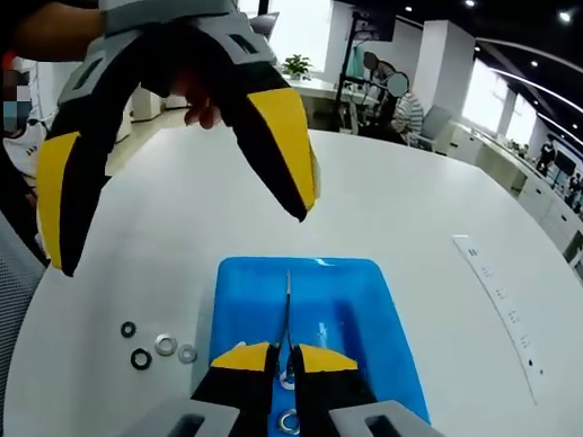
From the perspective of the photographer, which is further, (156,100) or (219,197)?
(156,100)

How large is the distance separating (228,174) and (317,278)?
261mm

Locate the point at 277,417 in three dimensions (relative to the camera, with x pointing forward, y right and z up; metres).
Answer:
(0.118, -0.008, -0.132)

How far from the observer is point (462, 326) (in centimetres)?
19.0

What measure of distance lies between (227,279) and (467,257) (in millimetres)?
335

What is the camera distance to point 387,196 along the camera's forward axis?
1.267ft

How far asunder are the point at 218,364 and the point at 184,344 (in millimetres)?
105

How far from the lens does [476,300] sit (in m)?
0.22

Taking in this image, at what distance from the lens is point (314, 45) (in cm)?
335.7

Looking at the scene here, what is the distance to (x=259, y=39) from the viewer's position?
95 millimetres

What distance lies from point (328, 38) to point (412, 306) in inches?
177.66

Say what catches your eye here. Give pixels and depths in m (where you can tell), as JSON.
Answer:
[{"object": "tweezers", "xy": [288, 294]}, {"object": "container", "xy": [359, 302], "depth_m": 0.183}]

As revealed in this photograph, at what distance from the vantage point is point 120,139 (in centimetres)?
250.1

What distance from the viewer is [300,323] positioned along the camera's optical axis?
0.18m

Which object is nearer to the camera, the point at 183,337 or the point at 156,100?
the point at 183,337

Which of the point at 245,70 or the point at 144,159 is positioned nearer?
the point at 245,70

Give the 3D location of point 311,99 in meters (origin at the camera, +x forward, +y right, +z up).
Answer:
(2.482, 0.234, 1.365)

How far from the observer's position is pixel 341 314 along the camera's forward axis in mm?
192
